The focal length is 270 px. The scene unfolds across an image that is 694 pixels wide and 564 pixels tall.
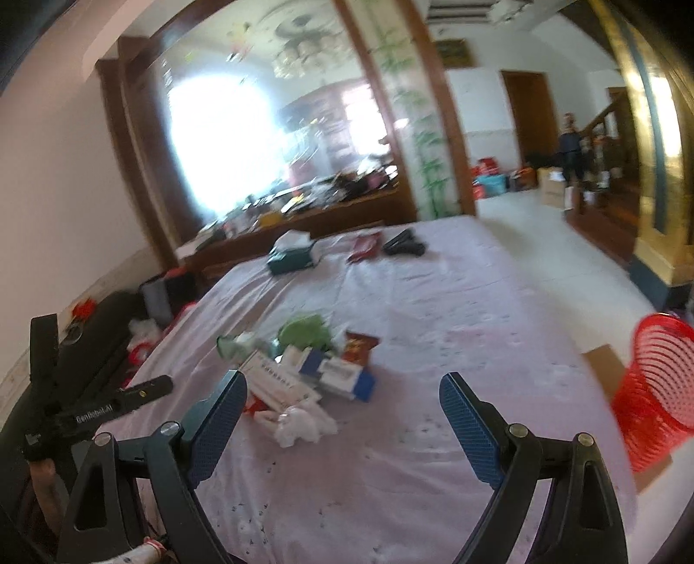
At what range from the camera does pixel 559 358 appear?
9.55 inches

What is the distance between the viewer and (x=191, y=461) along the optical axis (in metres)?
0.06

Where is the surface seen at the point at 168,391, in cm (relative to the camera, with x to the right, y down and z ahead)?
(-16.1, 8.5, 19.8)

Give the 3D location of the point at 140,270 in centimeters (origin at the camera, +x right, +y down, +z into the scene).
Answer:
(-134.2, -19.1, 139.7)

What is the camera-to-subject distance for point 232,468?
0.27m

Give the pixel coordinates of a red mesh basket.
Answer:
[659,391]

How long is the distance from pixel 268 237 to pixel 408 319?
86.5 cm

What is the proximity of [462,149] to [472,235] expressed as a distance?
1.553ft

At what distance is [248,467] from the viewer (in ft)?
0.87

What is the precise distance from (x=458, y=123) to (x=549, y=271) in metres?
1.46

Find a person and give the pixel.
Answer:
(571, 145)

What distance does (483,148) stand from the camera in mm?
3434

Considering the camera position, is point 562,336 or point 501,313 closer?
point 562,336

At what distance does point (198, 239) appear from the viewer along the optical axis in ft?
4.02

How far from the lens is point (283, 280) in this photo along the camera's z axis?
0.73m

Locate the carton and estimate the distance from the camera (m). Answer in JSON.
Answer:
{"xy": [278, 386], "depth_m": 0.324}

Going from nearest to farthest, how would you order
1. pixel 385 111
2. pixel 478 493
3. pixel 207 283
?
pixel 478 493 < pixel 385 111 < pixel 207 283

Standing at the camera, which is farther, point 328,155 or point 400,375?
point 328,155

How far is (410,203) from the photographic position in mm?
980

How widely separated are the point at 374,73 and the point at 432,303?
89.6 centimetres
